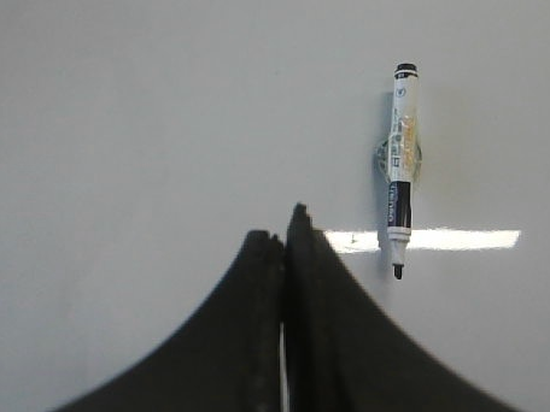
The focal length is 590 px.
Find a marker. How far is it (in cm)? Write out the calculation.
Location: (403, 157)
Edges: (394, 270), (410, 64)
Span in pixels = √((410 - 394)² + (270 - 64)²) = 207 px
Physical span ≈ 13.5 cm
Distance from the camera = focal length × physical span / span in pixels = 590 × 13.5 / 207 = 38.5 cm
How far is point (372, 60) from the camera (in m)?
0.421
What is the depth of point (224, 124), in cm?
40.8
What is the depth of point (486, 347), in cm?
37.0
